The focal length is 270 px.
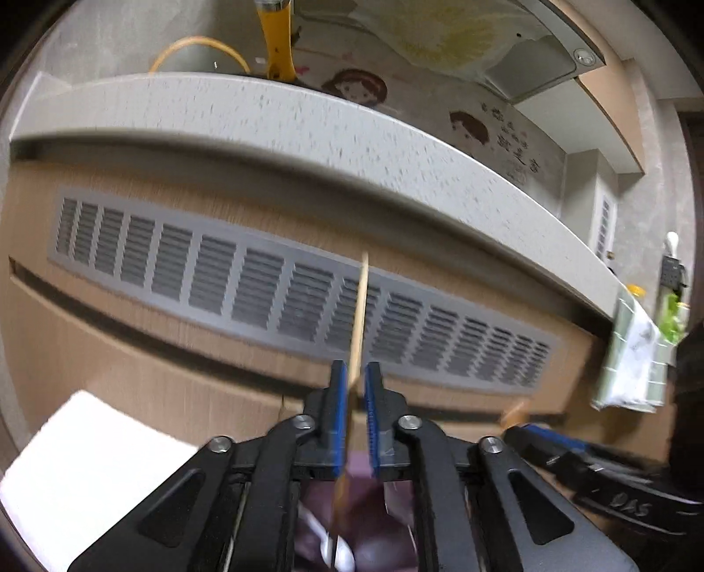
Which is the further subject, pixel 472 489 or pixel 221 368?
pixel 221 368

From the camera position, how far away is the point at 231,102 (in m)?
0.136

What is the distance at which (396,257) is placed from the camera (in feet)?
0.670

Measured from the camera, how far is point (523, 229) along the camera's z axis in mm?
191

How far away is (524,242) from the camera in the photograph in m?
0.193

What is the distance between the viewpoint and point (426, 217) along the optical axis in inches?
7.47

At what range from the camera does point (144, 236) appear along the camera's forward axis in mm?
166

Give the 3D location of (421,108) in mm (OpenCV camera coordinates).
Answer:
(220, -610, 697)

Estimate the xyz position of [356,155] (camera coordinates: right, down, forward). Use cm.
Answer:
(0.2, -9.3, 15.9)

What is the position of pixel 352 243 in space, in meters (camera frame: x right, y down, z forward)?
(0.000, -0.040, 0.197)

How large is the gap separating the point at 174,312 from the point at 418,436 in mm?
199

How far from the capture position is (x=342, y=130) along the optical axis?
15.4cm

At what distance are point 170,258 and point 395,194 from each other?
174 millimetres

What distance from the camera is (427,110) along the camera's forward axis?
70.1 cm

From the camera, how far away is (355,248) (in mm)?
198

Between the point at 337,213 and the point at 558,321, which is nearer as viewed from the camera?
the point at 337,213

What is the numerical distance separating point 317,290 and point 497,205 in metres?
0.157

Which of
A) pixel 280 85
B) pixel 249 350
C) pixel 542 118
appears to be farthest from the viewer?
pixel 542 118

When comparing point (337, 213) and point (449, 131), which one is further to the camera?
point (449, 131)

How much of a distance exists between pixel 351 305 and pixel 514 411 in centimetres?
24.9

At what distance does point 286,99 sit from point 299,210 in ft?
0.273

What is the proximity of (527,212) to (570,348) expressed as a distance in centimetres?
21.2

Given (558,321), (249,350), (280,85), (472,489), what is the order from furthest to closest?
(558,321), (249,350), (280,85), (472,489)
